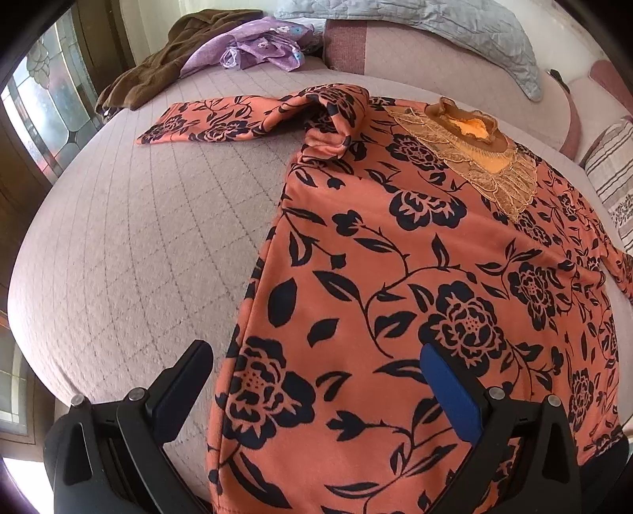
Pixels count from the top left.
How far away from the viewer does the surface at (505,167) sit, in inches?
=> 9.4 inches.
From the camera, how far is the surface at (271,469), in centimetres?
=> 10.2 centimetres.
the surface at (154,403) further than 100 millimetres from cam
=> No.
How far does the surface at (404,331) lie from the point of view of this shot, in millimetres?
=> 142 millimetres.
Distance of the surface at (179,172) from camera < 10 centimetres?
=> No.
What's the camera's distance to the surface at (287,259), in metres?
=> 0.160 metres.
